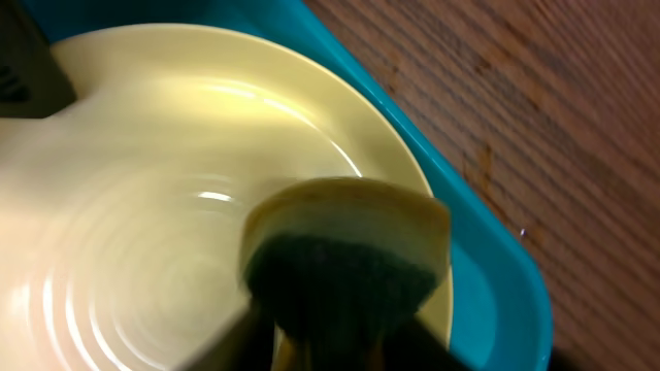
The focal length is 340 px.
What is the distance between the camera and pixel (529, 183)?
(A) 9.2 centimeters
(B) 15.5 centimeters
(C) 5.4 centimeters
(D) 26.2 centimeters
B
Pixel (163, 294) from pixel (529, 183), distance?
(A) 2.5 centimeters
(B) 8.7 centimeters
(C) 4.6 centimeters
(D) 16.5 centimeters
D
Report the depth value at pixel (466, 300).
(A) 8.2 centimeters
(B) 14.6 centimeters
B
camera to pixel (163, 294) distance pls
(A) 12.7 centimeters
(B) 18.4 centimeters
A
Which is further off, pixel (659, 173) or pixel (312, 117)?
(A) pixel (659, 173)
(B) pixel (312, 117)
A
Find the depth of pixel (566, 89).
(A) 60.3 centimeters
(B) 15.8 centimeters
(C) 30.9 centimeters
B
What's the range from the camera to pixel (507, 188)?
(A) 15.3 centimeters
(B) 7.2 centimeters
(C) 10.5 centimeters
A
